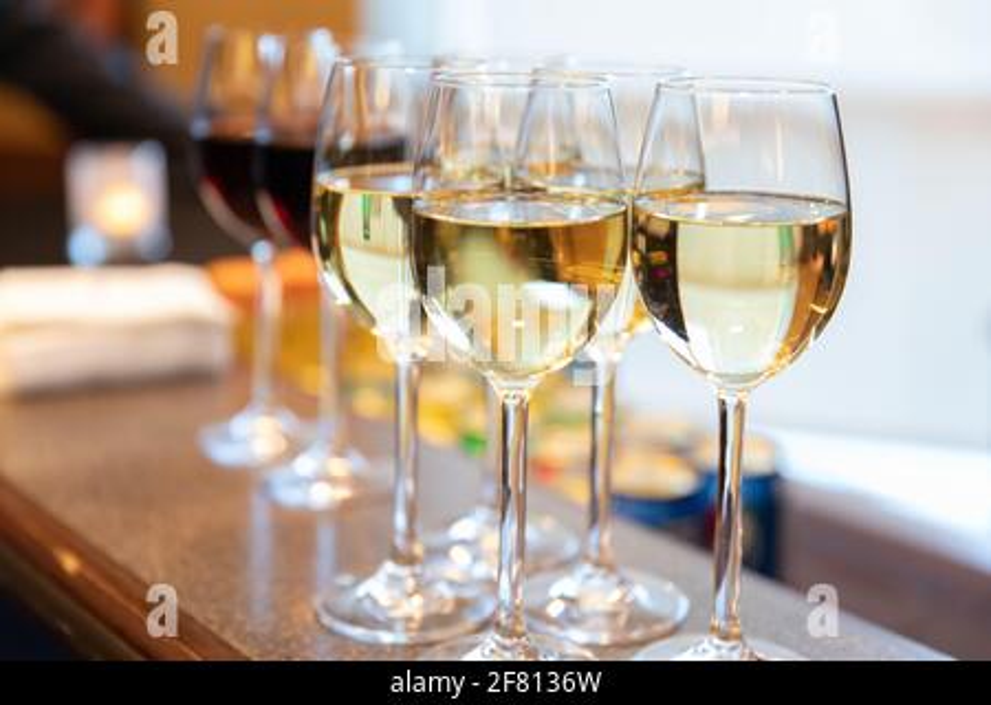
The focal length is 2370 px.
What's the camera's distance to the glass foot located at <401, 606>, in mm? Around 861 mm
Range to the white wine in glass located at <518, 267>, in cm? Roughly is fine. Around 75 cm
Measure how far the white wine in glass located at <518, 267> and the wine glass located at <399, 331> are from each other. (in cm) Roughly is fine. Around 11 cm
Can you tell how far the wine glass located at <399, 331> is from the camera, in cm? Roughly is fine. Around 85 cm
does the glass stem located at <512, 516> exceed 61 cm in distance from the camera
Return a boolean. True
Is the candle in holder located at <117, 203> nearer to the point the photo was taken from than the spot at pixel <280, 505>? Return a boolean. False
